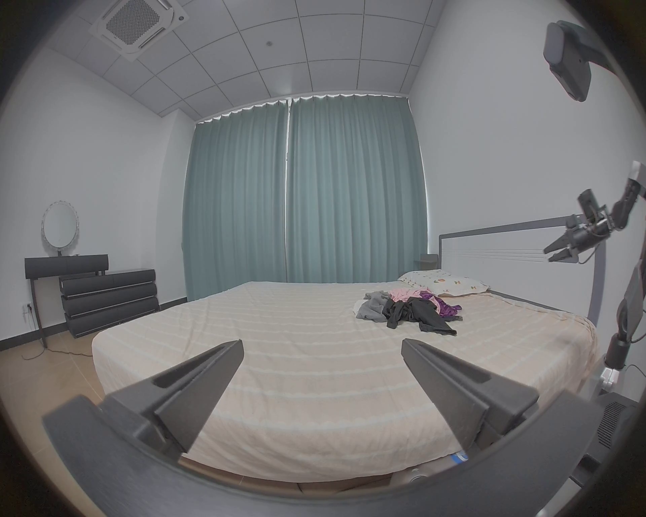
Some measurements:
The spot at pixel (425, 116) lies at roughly 1.50 m from the camera.
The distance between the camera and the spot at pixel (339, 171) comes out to 1.93 m.
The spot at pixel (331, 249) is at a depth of 2.00 m.
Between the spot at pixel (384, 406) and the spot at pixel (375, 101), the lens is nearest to the spot at pixel (384, 406).
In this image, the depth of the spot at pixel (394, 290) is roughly 0.87 m.
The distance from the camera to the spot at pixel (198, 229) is 2.15 m.
